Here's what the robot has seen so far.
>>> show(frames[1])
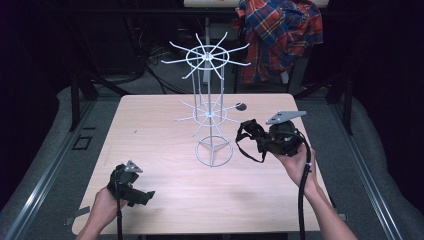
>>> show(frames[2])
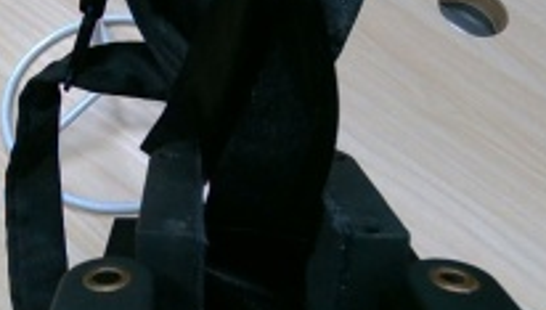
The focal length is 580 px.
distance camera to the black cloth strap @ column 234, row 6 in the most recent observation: 85 millimetres
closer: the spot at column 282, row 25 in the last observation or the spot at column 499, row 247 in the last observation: The spot at column 282, row 25 in the last observation
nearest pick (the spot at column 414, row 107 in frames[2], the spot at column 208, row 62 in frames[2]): The spot at column 208, row 62 in frames[2]
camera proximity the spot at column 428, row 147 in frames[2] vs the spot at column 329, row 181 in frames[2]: The spot at column 329, row 181 in frames[2]
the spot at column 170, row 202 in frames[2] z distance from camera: 82 millimetres
